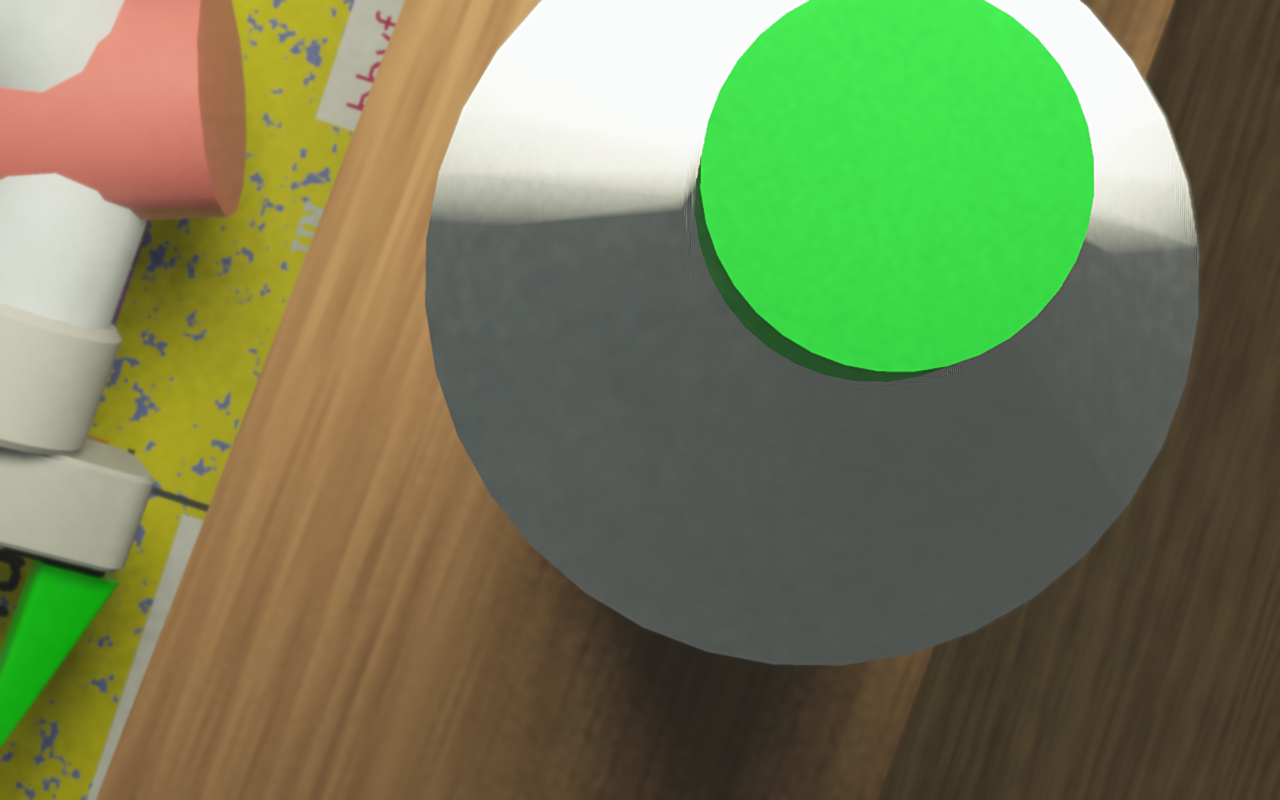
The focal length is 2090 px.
Can you measure the bottle seen at (x=812, y=308) to pixel (x=26, y=642)? (in inches) A rough figure will do. Leave out the unit. Answer: 24
The bottle seen at (x=812, y=308): more than 13 inches from the lens or not? True or false? Answer: False.
is pixel (x=26, y=642) more distant from the lens than pixel (x=314, y=501)
True or false? Answer: True.
Measured from the camera, is pixel (x=954, y=680) farther than pixel (x=760, y=385)? True or false? Answer: True.
Which one is less deep in the scene, pixel (x=52, y=649) or pixel (x=1232, y=366)? Answer: pixel (x=52, y=649)
Depth reading at pixel (x=928, y=53)? (in inches) A rough figure will do. Leave out the unit. Answer: 6
Compute the norm of the vector from pixel (x=1232, y=366) to pixel (x=928, y=53). (in inches) A rough figure will do. Leave out the unit. Answer: 61
In three-dimensional space, how far apart are pixel (x=954, y=680) and pixel (x=52, y=649)? (in inches) A rough figure will do. Leave out the unit. Answer: 40
